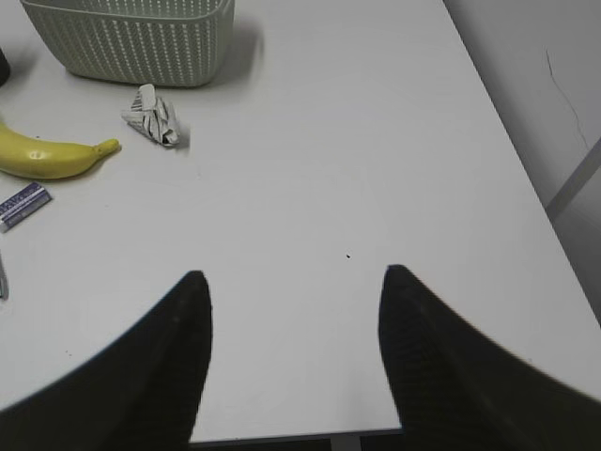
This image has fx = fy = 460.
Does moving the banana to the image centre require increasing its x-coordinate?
Yes.

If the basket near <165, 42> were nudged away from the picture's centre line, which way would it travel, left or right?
Left.

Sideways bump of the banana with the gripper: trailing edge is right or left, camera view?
Right.

